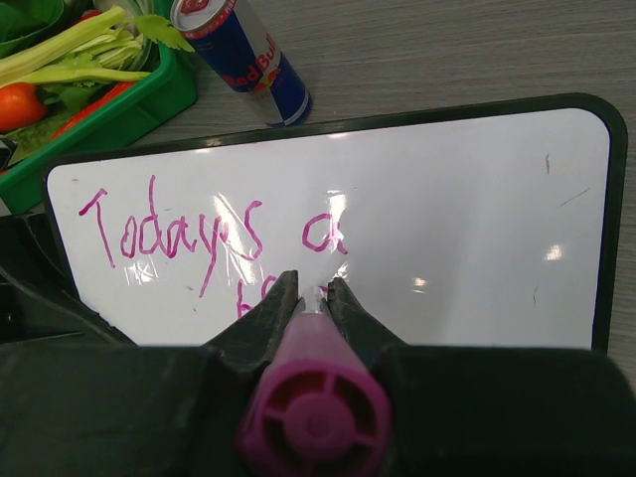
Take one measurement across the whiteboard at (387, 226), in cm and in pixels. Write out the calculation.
True span ≈ 28.9 cm
Edge pixels: (56, 224), (602, 228)
Span in pixels = sqrt((602 - 56)^2 + (228 - 224)^2) = 546 px
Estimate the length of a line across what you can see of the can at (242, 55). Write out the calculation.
True span ≈ 4.8 cm
Edge pixels: (221, 76), (268, 33)
Span in pixels = sqrt((268 - 221)^2 + (76 - 33)^2) = 64 px
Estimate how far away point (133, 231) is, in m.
0.223
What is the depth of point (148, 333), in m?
0.242
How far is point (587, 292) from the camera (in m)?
0.166
